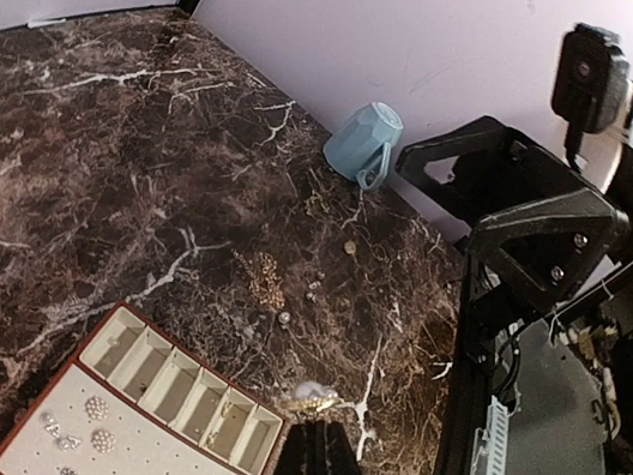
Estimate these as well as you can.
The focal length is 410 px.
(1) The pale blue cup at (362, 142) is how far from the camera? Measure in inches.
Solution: Around 22.7 inches.
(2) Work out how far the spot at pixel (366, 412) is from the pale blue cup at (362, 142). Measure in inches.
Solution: Around 14.5 inches.
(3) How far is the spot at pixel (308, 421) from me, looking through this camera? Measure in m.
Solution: Around 0.331 meters.
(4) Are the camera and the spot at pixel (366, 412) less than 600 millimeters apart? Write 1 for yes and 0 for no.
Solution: 1
